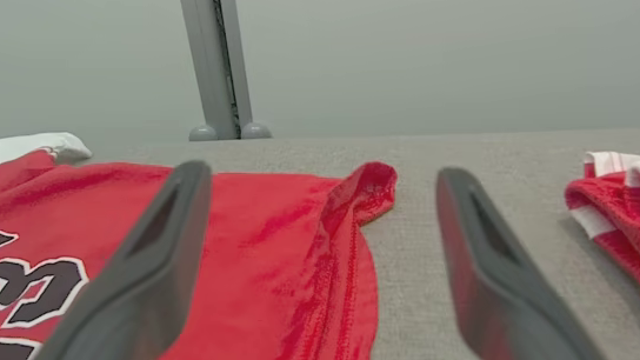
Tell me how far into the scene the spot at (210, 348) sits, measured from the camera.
25.2 cm.
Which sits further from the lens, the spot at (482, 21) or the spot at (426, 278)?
The spot at (482, 21) is deeper.
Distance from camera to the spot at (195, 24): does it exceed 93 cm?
Nope
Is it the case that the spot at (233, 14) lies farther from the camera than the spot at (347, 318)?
Yep
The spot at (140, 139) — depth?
Its depth is about 77.4 cm.
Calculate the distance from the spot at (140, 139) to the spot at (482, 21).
They're about 46.3 cm apart.
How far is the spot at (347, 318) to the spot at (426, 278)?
Around 4.7 cm, point to point.
